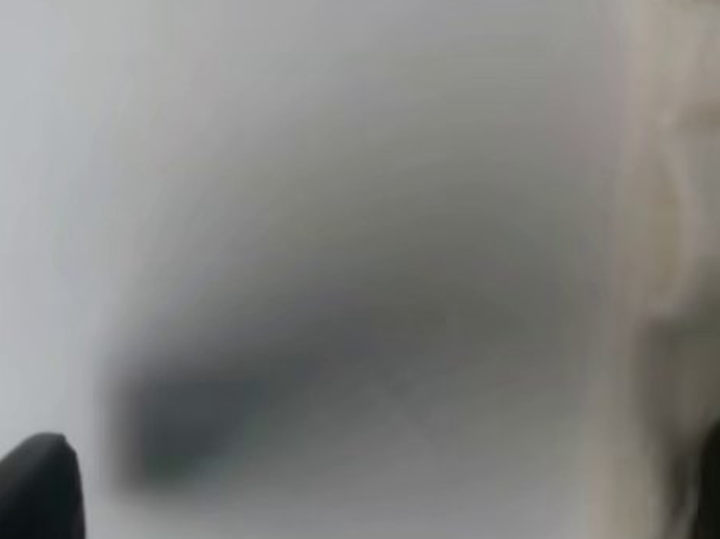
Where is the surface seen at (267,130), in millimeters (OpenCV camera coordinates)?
(-12, -17, 118)

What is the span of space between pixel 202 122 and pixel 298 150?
0.041 feet

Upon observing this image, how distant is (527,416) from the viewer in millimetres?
128

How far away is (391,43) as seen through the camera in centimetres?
11.3

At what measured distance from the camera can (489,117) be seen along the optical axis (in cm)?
11.5

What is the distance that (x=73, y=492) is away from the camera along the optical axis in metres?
0.11

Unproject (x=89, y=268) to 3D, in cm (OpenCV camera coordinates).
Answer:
(-3.6, 0.0, 12.6)

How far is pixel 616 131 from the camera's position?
4.50 inches

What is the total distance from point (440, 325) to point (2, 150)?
0.198ft

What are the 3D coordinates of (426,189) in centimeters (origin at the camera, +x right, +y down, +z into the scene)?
(0.8, -1.0, 11.9)

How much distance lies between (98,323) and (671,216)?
75 mm

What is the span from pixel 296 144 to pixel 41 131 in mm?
32

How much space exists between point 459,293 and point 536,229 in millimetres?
13

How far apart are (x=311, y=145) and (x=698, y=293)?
50mm

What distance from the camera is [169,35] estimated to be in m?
0.11

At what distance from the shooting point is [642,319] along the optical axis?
0.12 meters

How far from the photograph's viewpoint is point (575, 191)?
117 mm

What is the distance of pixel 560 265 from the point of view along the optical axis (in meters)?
0.12
